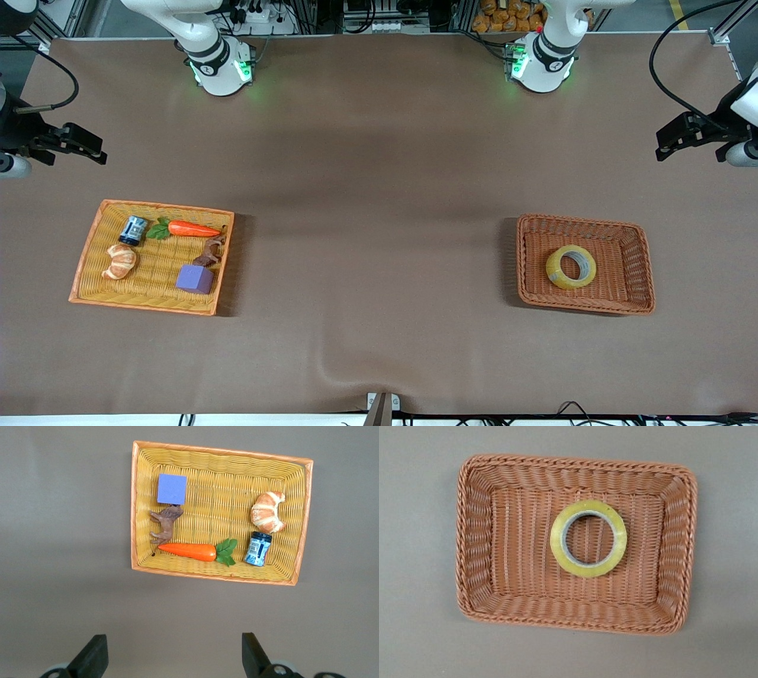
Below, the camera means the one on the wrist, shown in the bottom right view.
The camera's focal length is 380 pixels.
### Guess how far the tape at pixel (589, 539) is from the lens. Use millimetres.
About 608 millimetres.

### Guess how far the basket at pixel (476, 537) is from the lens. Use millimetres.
About 594 millimetres.

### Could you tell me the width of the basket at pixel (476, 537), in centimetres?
About 24.2 centimetres.

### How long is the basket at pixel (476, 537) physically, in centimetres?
About 34.5 centimetres.

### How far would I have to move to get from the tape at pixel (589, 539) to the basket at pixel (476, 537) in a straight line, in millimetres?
About 177 millimetres.

